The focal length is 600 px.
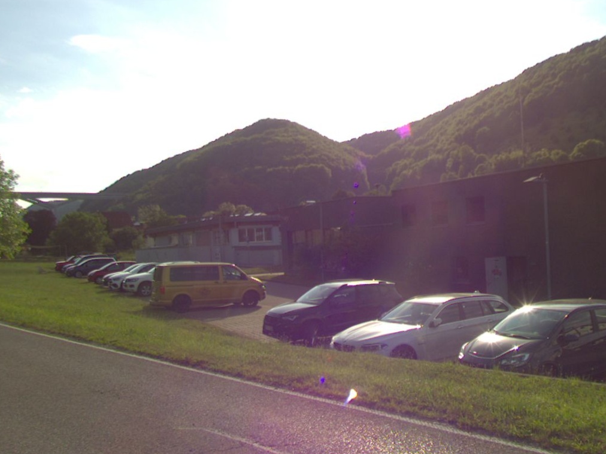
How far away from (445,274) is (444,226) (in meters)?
5.61

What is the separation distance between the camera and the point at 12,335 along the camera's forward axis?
10.8 meters

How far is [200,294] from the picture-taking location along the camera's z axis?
81.8ft

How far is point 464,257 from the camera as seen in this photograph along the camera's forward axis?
92.5 feet

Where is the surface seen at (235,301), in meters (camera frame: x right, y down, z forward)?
(-2.84, 3.09, 25.54)

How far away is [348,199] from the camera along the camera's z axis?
1464 inches

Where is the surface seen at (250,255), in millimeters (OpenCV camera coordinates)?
(-5028, 2710, 59272)

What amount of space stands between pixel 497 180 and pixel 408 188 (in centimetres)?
643

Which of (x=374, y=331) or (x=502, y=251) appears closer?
(x=374, y=331)

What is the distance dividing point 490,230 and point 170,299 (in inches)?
560

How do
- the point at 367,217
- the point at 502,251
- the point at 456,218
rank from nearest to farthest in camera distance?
the point at 502,251, the point at 456,218, the point at 367,217

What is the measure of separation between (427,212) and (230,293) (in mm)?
11338

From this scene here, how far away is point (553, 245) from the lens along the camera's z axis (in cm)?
2348

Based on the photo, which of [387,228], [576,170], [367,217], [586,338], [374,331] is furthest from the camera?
[367,217]

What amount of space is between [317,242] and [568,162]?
70.4 feet

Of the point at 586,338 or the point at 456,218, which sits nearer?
the point at 586,338

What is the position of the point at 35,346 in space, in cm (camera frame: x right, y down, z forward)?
(-411, 179, 948)

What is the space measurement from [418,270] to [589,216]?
8.86 m

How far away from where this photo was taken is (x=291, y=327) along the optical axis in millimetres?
15693

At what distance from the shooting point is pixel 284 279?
41.7 m

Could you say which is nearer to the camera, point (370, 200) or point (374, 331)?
point (374, 331)

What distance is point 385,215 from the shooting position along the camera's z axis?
37.2 metres

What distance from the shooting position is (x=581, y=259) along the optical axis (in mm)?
22454
